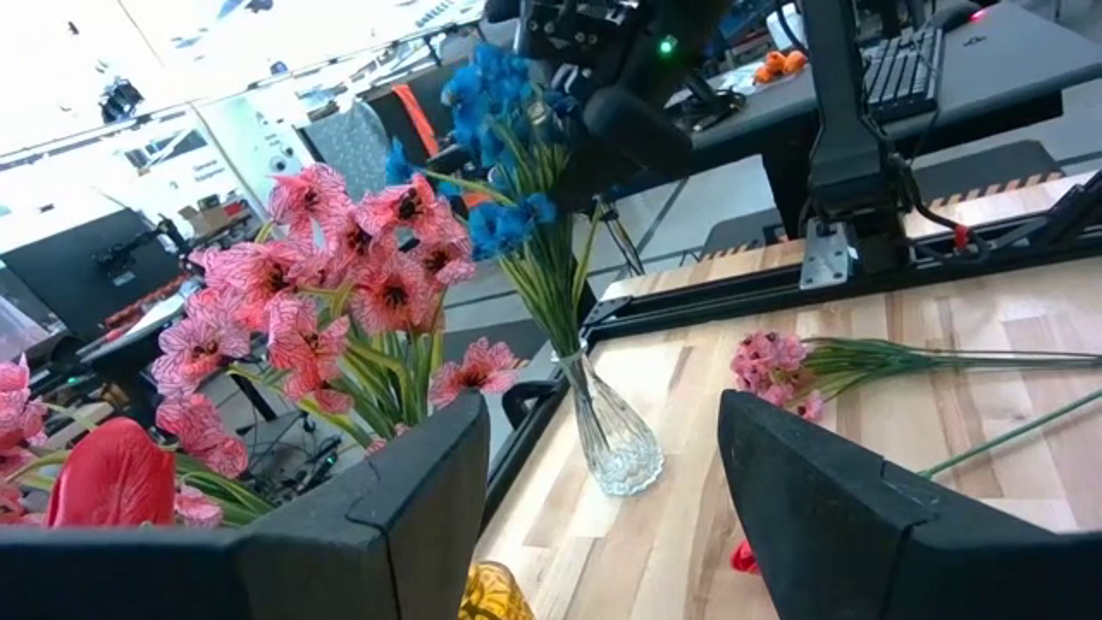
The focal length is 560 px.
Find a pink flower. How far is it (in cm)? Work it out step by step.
Position in the image: (488, 371)
Endpoints: (433, 379), (515, 359)
Apparent span = sqrt((515 - 433)^2 + (379 - 359)^2) = 84 px
Actual span ≈ 3.1 cm
Distance = focal length * actual span / apparent span = 560 * 3.1 / 84 = 20.7 cm
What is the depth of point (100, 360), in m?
2.459
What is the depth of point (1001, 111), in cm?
77.6
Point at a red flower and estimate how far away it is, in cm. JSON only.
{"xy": [116, 479], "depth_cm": 16.5}
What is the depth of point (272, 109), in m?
5.085
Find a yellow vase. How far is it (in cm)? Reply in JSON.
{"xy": [495, 593], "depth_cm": 36.8}
